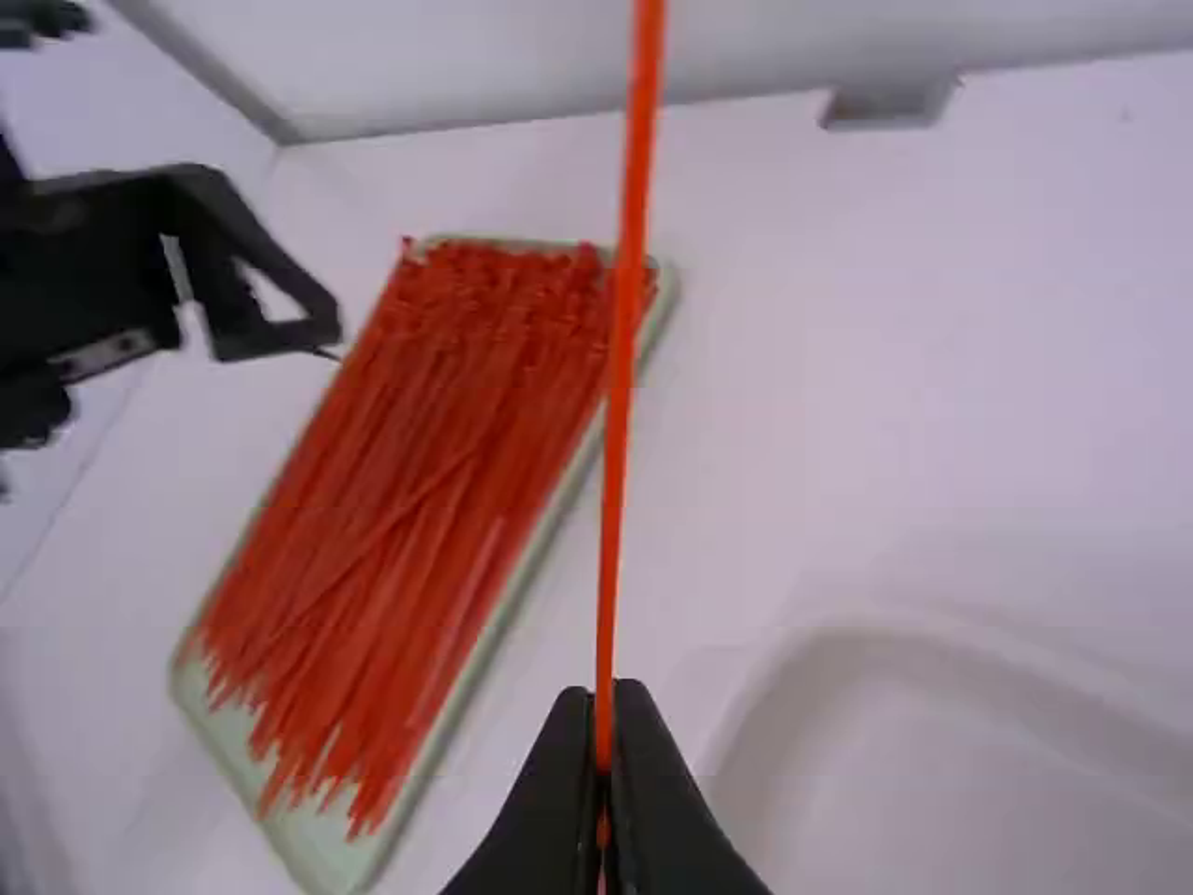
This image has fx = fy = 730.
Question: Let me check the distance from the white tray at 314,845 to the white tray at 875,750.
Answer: 287 millimetres

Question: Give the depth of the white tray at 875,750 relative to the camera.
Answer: 249 millimetres

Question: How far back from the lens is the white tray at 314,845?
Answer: 371 millimetres

